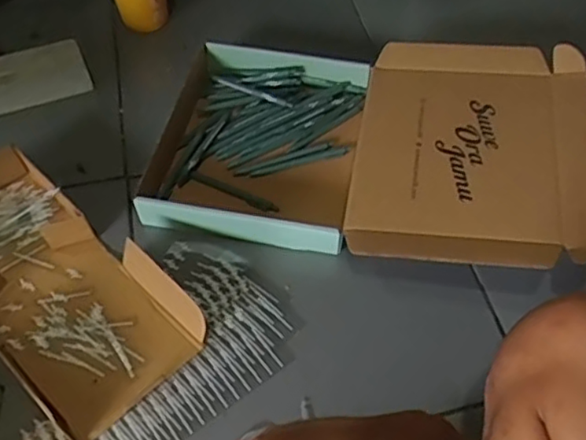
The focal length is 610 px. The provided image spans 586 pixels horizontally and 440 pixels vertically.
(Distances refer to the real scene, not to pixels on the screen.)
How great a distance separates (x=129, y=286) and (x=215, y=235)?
11.8 centimetres

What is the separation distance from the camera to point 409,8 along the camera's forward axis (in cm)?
131.5

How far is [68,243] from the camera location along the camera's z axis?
0.762m

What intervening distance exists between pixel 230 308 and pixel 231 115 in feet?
0.949

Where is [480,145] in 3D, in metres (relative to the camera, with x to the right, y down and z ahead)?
(0.238, -0.095, 0.755)

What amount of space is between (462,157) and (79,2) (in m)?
0.700

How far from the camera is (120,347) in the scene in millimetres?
687

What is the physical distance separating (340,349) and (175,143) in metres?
0.334

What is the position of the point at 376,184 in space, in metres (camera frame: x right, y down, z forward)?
(0.101, -0.043, 0.733)

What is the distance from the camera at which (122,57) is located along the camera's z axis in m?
0.954

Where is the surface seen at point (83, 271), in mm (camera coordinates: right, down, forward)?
(-243, 61, 742)

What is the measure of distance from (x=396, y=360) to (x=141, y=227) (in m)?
0.352

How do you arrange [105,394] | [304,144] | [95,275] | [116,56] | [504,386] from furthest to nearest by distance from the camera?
[116,56]
[304,144]
[95,275]
[105,394]
[504,386]

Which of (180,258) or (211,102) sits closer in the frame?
(180,258)

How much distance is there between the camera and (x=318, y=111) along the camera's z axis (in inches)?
34.45

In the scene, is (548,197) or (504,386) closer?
(504,386)

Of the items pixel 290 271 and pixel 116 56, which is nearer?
pixel 290 271

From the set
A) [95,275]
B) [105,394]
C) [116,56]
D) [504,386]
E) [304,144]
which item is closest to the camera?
[504,386]

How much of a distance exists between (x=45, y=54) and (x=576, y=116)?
0.727m

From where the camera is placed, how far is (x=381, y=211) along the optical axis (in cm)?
71.0

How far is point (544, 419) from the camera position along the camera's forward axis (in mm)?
422

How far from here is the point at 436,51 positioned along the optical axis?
2.837 ft

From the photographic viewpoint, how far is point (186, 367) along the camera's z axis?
676 millimetres
